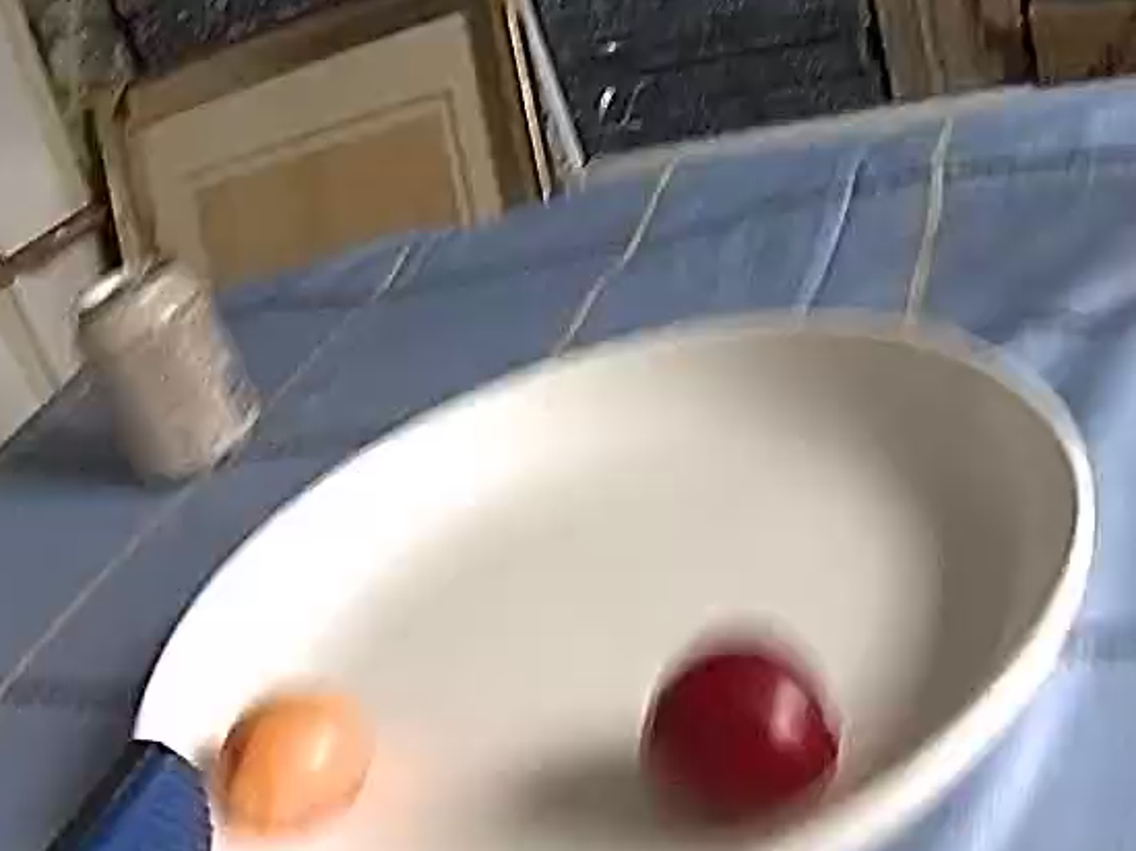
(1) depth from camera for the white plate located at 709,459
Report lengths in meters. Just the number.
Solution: 0.41
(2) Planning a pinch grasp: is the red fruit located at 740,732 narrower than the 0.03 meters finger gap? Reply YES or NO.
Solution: NO
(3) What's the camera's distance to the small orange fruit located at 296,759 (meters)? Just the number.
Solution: 0.29
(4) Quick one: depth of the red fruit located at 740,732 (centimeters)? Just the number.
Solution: 25
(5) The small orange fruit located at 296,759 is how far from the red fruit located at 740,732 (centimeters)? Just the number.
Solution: 11
